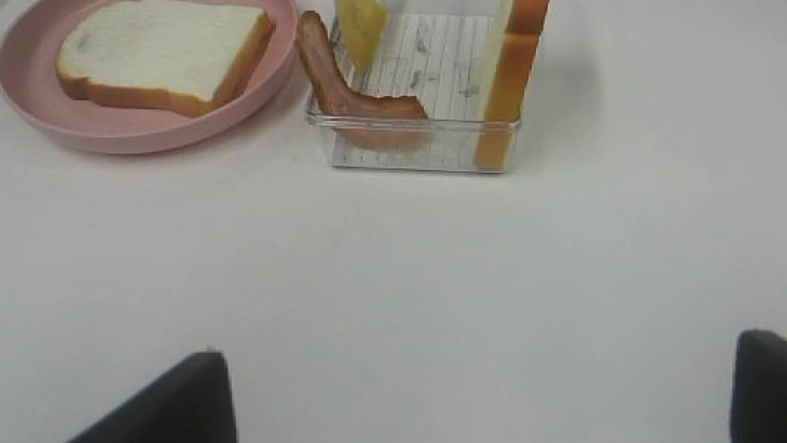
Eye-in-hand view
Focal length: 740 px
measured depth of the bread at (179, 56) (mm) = 514
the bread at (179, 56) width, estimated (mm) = 132
